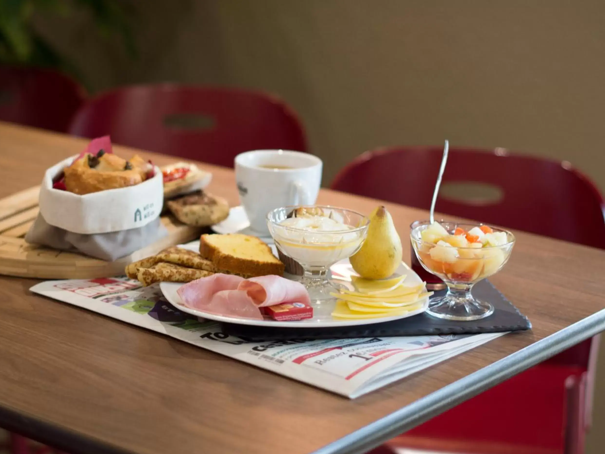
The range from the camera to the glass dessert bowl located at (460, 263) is 118.9 centimetres.
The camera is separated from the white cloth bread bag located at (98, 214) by 126.8 centimetres.
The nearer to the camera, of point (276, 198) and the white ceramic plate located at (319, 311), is the white ceramic plate located at (319, 311).
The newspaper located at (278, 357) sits 111.2 centimetres from the camera.
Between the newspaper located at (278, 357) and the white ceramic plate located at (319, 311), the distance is 8.3 centimetres.
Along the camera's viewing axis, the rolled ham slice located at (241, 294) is 116.6 centimetres out.
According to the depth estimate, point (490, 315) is 120.3 centimetres from the camera.
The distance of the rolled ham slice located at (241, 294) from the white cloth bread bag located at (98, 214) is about 18.5 centimetres.
